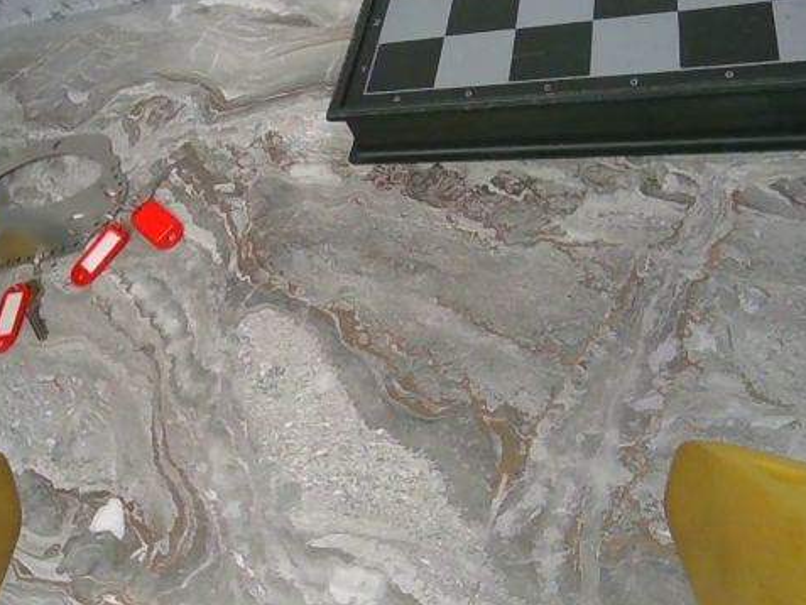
Are the parallel jaws to the right of the silver curved plate seen at (19, 237)?

Yes

left or right: which way does the chessboard seen at (688, 10) go to reach the silver curved plate seen at (19, 237)?

Left

does moving the chessboard seen at (688, 10) to the silver curved plate seen at (19, 237) mean bringing it closer to the camera or farther from the camera?

Farther

In image coordinates, must the silver curved plate seen at (19, 237) move up or down to reach the chessboard seen at (688, 10)?

Up

